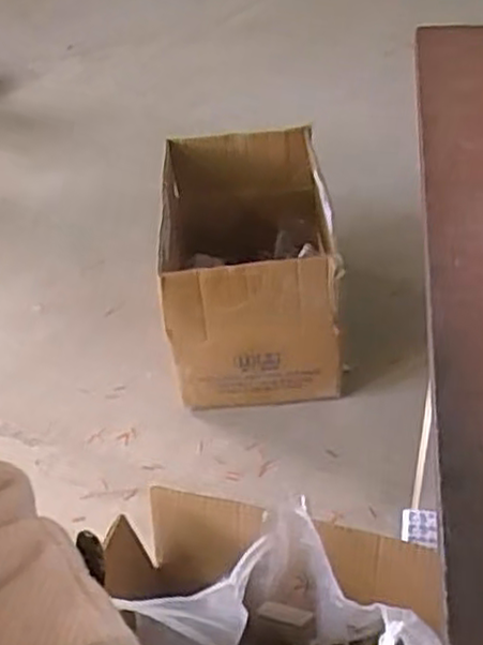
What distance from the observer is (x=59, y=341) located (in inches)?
60.44

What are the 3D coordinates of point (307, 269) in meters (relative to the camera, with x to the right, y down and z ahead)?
(0.098, -0.078, 1.112)

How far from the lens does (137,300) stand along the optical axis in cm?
149.0

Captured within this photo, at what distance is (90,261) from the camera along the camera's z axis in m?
1.631

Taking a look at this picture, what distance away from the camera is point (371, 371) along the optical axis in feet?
4.558

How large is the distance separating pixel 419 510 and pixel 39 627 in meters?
0.765

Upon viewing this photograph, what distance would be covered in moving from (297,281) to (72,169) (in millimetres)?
970

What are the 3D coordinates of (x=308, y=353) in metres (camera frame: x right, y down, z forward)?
(0.107, 0.047, 1.208)

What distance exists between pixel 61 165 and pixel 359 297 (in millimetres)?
850

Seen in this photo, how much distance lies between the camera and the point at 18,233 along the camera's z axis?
1771mm

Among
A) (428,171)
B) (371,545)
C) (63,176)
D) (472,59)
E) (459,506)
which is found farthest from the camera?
(63,176)

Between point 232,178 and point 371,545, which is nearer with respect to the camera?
point 371,545

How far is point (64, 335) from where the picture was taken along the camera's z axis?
153.7cm

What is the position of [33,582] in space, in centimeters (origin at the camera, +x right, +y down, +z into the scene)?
(-8.3, 10.4, 31.5)

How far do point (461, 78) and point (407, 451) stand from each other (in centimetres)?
70.5

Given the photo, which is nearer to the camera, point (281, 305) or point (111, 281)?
point (281, 305)

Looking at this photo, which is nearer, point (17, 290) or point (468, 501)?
point (468, 501)

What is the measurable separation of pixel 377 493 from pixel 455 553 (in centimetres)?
82.8

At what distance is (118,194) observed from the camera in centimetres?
170.7

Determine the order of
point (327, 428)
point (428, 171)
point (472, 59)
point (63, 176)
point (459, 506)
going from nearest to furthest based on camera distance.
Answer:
1. point (459, 506)
2. point (428, 171)
3. point (472, 59)
4. point (327, 428)
5. point (63, 176)

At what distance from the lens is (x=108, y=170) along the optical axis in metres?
1.801

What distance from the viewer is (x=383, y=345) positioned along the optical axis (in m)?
1.476

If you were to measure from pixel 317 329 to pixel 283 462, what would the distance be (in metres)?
0.232
